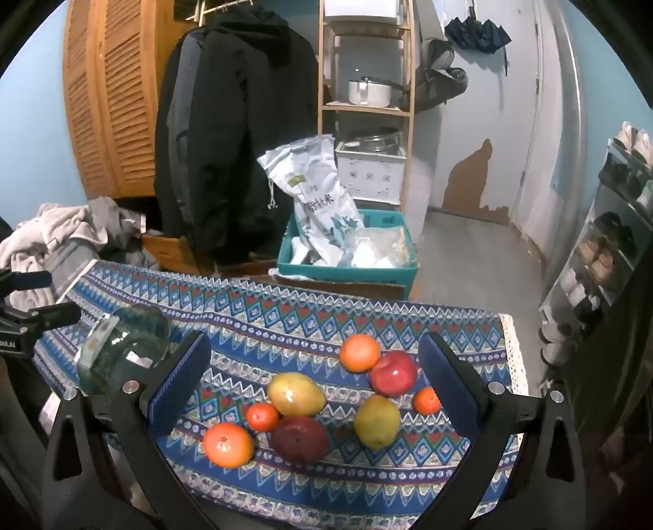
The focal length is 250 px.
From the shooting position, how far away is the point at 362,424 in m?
0.28

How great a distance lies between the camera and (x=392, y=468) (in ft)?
0.81

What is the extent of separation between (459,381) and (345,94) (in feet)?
3.41

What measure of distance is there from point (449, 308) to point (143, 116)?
106.2cm

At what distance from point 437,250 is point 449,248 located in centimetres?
8.7

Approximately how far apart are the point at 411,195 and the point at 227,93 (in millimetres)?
889

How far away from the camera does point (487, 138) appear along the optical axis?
1156mm

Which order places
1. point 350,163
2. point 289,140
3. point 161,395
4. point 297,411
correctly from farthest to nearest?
point 350,163 → point 289,140 → point 297,411 → point 161,395

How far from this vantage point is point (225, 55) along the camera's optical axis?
474mm

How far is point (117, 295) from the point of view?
1.653 ft

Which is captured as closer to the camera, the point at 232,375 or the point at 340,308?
the point at 232,375

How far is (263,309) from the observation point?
46.7 centimetres

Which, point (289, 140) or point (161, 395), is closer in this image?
point (161, 395)

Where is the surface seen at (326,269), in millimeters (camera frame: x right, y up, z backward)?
(26, -14, -598)

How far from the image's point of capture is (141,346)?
1.309 ft

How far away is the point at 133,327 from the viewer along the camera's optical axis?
42.1 cm

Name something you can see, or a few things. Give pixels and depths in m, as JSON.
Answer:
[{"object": "bowl", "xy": [122, 347], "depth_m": 0.395}, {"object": "dark red apple", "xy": [298, 440], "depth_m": 0.247}]

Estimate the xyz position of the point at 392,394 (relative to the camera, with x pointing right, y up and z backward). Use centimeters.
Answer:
(10.9, -18.8, -31.5)
